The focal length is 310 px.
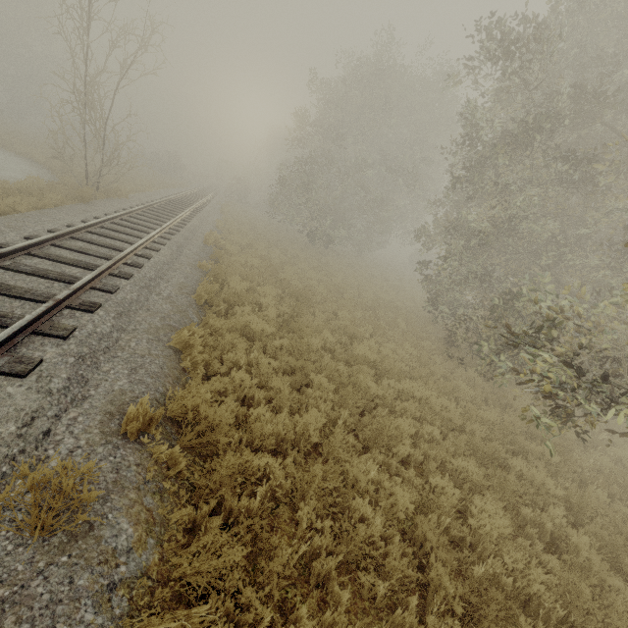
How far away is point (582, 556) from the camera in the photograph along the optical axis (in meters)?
4.62

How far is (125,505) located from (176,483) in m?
0.72

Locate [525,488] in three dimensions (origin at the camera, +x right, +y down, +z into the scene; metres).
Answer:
(4.04, 3.33, 6.00)

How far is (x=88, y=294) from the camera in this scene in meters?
6.07

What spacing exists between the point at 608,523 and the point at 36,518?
330 inches

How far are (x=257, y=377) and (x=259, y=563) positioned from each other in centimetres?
332

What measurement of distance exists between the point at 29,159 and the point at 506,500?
3013 centimetres

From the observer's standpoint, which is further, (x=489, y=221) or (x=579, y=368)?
(x=489, y=221)

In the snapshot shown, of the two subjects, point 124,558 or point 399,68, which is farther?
point 399,68

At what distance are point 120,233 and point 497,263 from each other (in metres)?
14.2

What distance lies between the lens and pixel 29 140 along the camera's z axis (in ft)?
81.4

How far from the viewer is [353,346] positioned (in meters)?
8.93

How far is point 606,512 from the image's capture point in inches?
238

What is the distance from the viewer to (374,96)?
65.7ft

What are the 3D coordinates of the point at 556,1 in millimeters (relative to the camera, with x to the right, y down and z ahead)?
(6955, -8950, 8992)

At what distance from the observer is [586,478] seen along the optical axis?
743 cm

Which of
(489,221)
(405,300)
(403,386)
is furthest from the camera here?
(405,300)

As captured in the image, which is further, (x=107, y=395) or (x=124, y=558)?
(x=107, y=395)

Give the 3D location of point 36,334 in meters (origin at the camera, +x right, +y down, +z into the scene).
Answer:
(-4.00, 0.29, 4.53)

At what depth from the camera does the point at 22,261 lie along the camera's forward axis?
6383mm

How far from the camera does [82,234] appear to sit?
912cm

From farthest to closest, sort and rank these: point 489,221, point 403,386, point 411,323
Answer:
1. point 411,323
2. point 489,221
3. point 403,386

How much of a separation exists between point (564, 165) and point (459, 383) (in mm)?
6531
